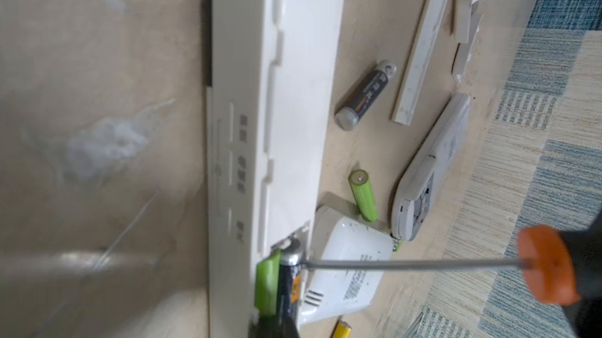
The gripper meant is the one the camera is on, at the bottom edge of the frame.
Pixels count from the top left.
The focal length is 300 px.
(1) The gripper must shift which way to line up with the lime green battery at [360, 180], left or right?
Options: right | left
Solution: right
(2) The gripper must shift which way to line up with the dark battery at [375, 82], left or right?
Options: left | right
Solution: right
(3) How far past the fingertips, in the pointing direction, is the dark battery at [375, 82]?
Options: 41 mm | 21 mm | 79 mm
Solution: 79 mm
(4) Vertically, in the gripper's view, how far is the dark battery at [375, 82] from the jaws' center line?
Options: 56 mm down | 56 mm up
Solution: 56 mm up
